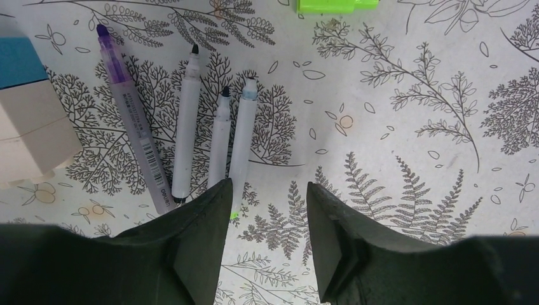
Is the blue cap located at [21, 66] closest to the right or left edge of the photo? left
Which of the gripper's sides, right or left, faces away from the blue cap located at [21, 66] from the wrist camera's view? right
